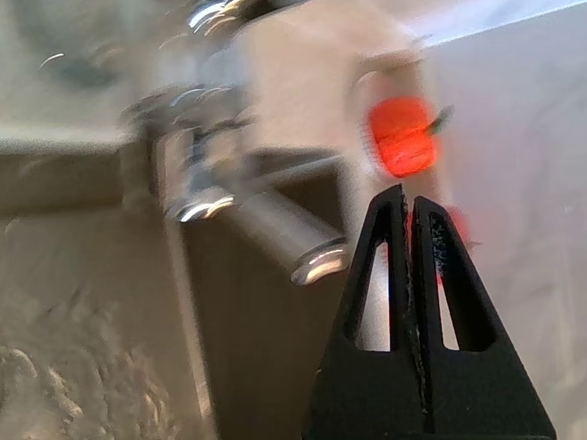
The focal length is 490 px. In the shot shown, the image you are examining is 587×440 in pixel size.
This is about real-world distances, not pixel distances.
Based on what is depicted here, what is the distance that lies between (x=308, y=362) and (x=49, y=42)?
1.166ft

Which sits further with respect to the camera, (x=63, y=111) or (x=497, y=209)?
(x=497, y=209)

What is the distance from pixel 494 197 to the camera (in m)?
0.506

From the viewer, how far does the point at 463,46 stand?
51.0cm

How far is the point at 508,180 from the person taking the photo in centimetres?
49.7

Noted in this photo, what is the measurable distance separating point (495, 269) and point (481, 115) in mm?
168

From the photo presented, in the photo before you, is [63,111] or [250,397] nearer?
[63,111]

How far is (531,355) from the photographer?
497mm

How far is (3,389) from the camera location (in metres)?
0.377

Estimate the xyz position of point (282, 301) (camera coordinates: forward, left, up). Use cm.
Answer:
(49.4, 0.9, -8.2)

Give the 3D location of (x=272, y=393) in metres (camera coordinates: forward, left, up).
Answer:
(0.501, 0.019, -0.177)

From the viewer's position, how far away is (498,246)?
507mm

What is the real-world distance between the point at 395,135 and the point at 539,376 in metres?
0.301

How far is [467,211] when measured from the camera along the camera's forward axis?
0.523m

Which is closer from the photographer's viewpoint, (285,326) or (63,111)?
(63,111)

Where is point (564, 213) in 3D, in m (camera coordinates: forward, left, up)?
(0.469, -0.279, 0.007)

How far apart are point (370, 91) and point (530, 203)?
204 millimetres

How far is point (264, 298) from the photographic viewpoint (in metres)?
0.506

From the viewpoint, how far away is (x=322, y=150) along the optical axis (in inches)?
16.78

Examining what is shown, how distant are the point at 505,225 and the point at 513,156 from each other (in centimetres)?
7.5
